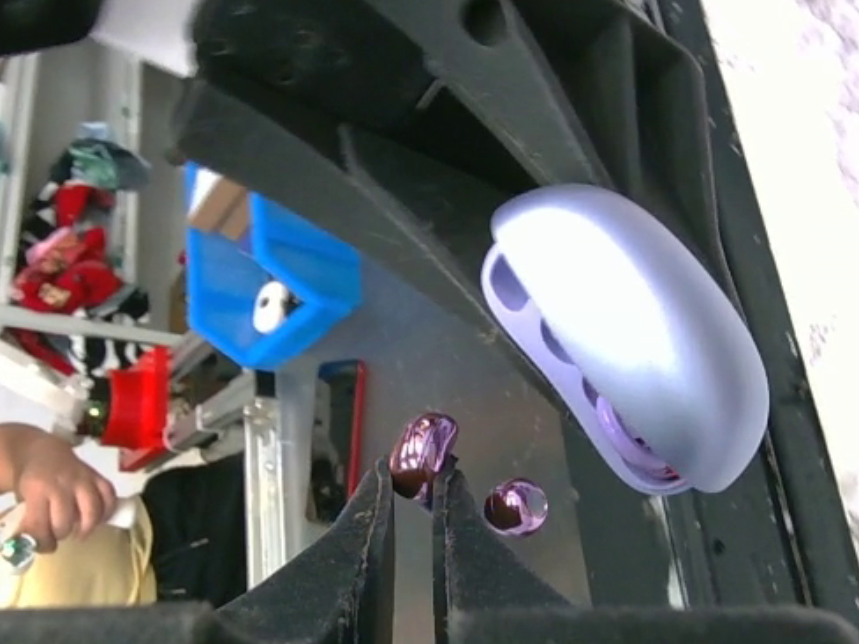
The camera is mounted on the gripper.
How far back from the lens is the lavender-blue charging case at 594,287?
That's 10.8 centimetres.
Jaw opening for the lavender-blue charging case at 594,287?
I'd put it at 5.8 centimetres.
